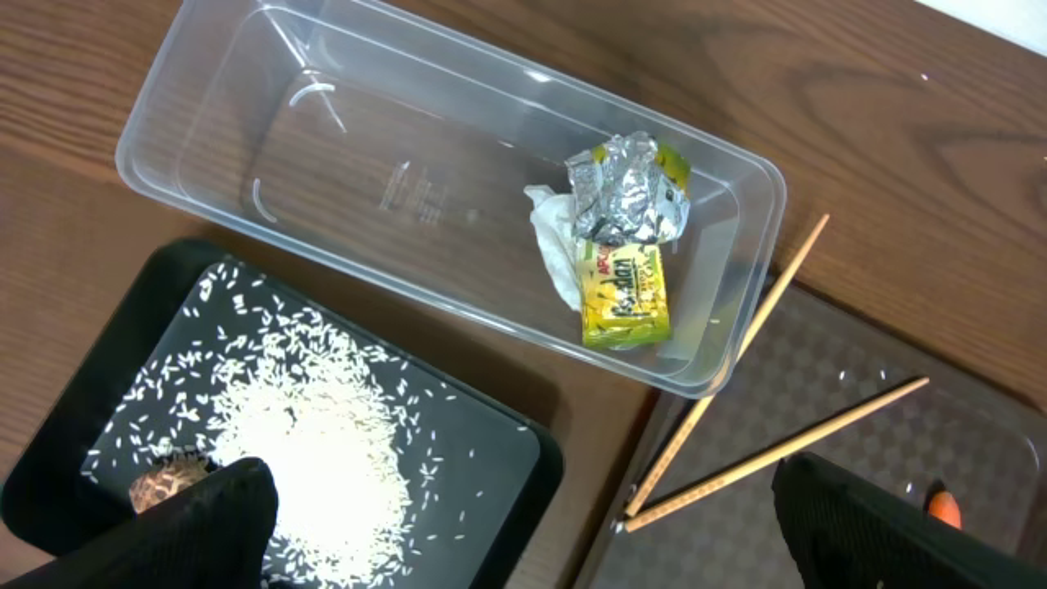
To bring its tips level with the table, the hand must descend 25.8 centimetres.
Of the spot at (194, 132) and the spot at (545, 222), the spot at (545, 222) is lower.
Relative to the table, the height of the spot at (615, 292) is 3.2 centimetres.
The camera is 35.6 centimetres above the table.
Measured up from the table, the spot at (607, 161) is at 8.3 centimetres.
